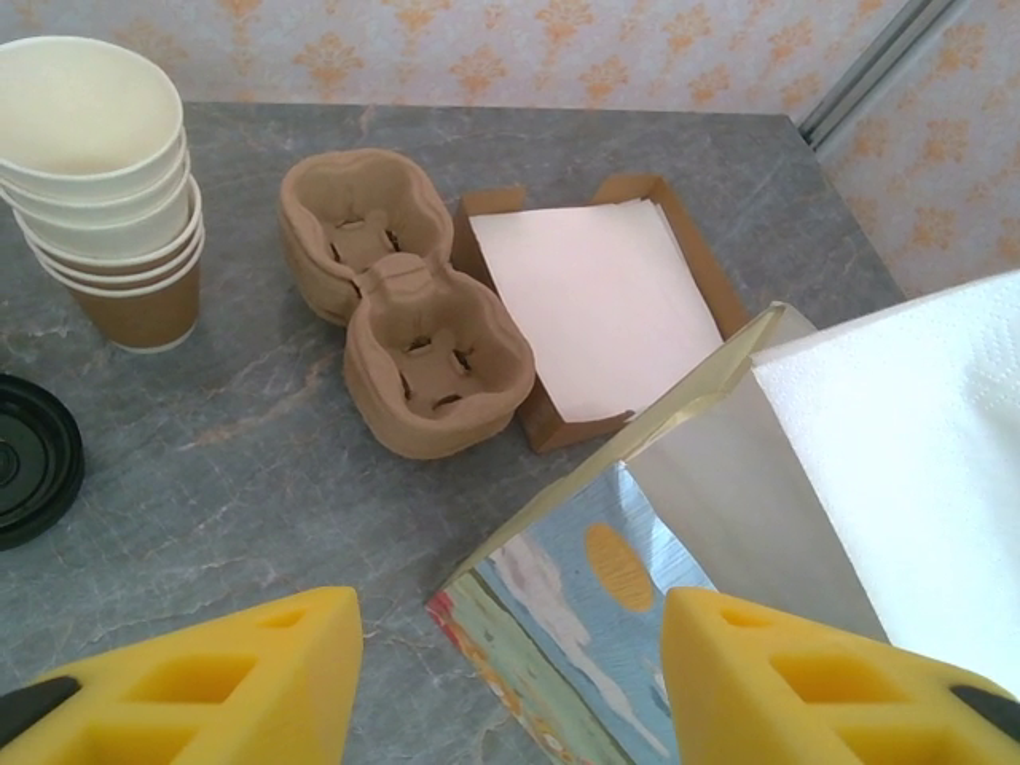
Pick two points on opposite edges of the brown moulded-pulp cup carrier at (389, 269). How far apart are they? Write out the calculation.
Physical size ≈ 21.8 cm
Edges: (331, 153), (475, 441)
Apparent size = sqrt((475 - 331)^2 + (441 - 153)^2) = 322 px
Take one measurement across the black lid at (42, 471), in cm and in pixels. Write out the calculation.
Physical size ≈ 7.7 cm
Edges: (42, 389), (42, 531)
Apparent size = 531 - 389 = 142 px
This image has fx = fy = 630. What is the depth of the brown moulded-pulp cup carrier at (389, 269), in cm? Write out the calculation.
Distance from the camera = focal length * physical size / apparent size = 630 * 21.8 / 322 = 42.7 cm
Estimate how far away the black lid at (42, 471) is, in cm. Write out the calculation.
Distance from the camera = focal length * physical size / apparent size = 630 * 7.7 / 142 = 34.2 cm
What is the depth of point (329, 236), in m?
0.443
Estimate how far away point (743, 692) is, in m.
0.064
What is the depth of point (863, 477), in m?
0.168
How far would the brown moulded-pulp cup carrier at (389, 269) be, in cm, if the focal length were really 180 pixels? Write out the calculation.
Distance from the camera = focal length * physical size / apparent size = 180 * 21.8 / 322 = 12.2 cm
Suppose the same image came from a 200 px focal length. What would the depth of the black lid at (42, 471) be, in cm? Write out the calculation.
Distance from the camera = focal length * physical size / apparent size = 200 * 7.7 / 142 = 10.8 cm
